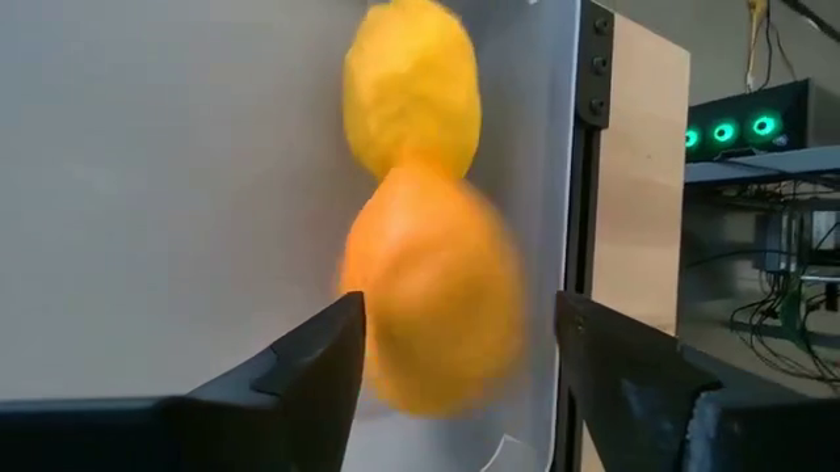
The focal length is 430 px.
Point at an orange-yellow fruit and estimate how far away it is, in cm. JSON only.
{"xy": [429, 264], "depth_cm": 12.6}
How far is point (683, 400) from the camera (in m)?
0.061
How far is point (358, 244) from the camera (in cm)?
13.4
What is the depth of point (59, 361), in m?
0.127
